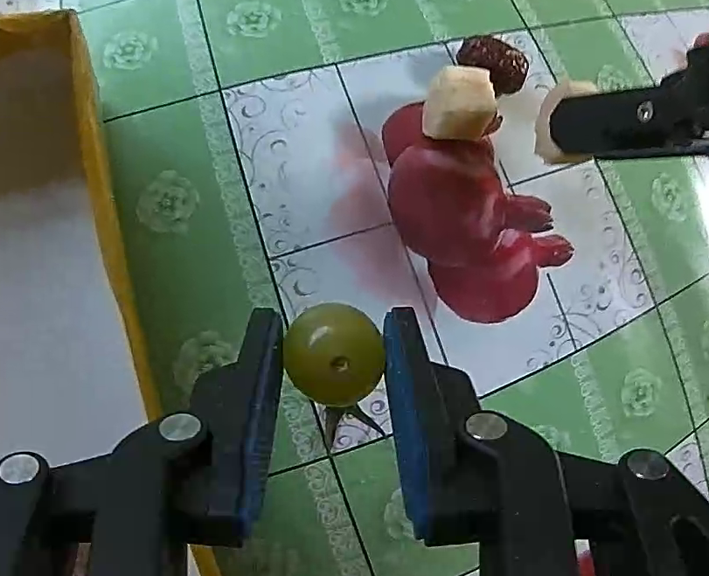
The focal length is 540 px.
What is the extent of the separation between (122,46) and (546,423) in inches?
8.52

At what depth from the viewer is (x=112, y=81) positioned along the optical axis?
0.593 feet

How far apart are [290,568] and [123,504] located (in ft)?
0.365

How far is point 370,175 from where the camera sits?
19.0 cm

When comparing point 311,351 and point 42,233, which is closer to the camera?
point 311,351

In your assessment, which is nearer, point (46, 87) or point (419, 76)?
point (46, 87)

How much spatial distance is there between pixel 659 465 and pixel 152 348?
14.6cm

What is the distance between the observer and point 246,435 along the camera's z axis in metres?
0.086

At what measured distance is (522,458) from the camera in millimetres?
78

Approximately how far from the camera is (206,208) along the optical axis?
178mm

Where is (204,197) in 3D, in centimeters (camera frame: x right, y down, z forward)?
(-5.2, -3.0, 17.9)

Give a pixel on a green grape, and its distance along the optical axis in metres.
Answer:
(334, 354), 0.122 metres

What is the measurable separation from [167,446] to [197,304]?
0.097 metres

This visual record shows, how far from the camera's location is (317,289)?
0.179 m

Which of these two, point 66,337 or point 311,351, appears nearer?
point 311,351

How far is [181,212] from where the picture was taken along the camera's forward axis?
0.578 ft

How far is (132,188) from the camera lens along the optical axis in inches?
6.88

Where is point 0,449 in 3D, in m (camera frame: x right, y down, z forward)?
(-0.114, 0.059, 0.145)
